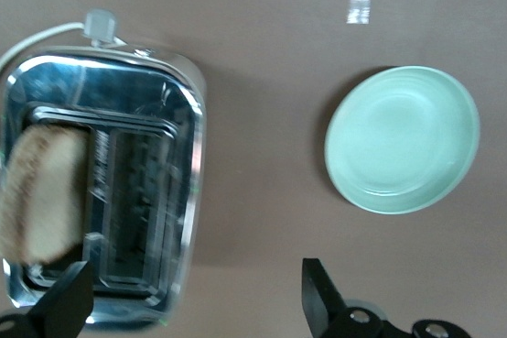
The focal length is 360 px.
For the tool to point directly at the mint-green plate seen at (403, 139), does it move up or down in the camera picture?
In the wrist camera frame, the gripper points at the mint-green plate by going up.

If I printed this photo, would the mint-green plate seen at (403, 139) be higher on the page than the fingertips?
Yes.

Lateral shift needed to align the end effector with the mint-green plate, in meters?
The lateral move that lines the hand up with the mint-green plate is 0.251 m to the right.

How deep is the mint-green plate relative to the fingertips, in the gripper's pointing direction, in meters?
Moving straight along its axis, the tool tip reaches the level of the mint-green plate after 0.308 m.

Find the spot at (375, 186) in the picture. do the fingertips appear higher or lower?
The fingertips are lower in the picture.

